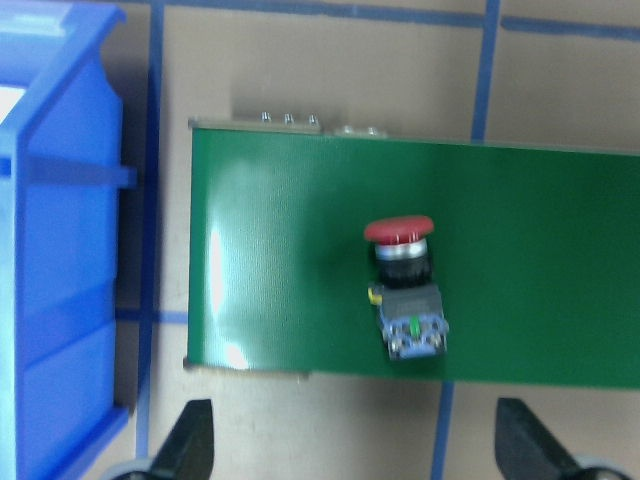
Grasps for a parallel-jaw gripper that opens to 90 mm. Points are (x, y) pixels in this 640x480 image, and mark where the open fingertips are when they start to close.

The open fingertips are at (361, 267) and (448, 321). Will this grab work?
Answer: No

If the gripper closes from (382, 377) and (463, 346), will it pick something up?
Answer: No

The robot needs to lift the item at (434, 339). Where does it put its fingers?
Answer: [[337, 305], [474, 290]]

